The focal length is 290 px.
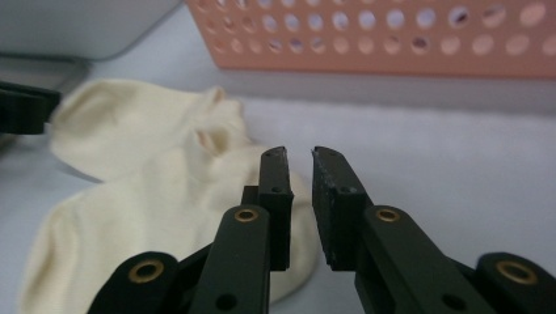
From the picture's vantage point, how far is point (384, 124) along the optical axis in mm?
156

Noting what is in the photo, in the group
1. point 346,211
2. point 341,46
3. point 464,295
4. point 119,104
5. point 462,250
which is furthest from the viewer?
point 119,104

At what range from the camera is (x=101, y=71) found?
0.898 ft

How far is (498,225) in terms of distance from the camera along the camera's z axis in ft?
0.363

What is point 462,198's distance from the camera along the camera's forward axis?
121mm

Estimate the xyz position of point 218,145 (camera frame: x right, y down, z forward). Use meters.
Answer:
(-0.026, -0.005, 0.128)

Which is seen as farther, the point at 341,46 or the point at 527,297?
the point at 341,46

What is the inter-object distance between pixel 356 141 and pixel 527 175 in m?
0.074

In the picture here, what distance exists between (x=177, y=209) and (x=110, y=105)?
0.123m

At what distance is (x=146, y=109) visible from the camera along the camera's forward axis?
196 millimetres

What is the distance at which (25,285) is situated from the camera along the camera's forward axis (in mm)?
115

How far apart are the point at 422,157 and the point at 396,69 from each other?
6.6 centimetres

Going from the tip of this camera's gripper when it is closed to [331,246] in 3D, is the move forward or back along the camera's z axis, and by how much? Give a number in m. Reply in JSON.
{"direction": "back", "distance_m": 0.039}

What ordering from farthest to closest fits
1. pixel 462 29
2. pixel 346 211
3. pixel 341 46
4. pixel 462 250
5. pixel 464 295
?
pixel 341 46, pixel 462 29, pixel 462 250, pixel 346 211, pixel 464 295

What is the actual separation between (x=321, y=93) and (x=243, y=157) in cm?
9.0

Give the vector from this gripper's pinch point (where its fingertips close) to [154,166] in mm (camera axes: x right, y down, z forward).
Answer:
(-68, -2, 23)

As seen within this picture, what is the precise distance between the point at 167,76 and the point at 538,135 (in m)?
0.248

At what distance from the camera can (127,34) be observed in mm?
282

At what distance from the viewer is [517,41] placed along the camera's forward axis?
0.140 meters

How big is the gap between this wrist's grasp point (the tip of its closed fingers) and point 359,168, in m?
0.044

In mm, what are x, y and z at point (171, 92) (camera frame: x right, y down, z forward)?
(-75, -46, 200)

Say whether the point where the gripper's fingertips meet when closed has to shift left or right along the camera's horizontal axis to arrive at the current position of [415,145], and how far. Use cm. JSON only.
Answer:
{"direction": "right", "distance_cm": 6.1}

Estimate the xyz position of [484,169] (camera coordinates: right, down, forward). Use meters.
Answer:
(0.093, 0.006, 0.127)

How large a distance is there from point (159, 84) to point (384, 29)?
0.176 m

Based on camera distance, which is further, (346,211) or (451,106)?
(451,106)

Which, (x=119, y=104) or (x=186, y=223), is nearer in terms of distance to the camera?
(x=186, y=223)

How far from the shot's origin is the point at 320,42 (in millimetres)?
178
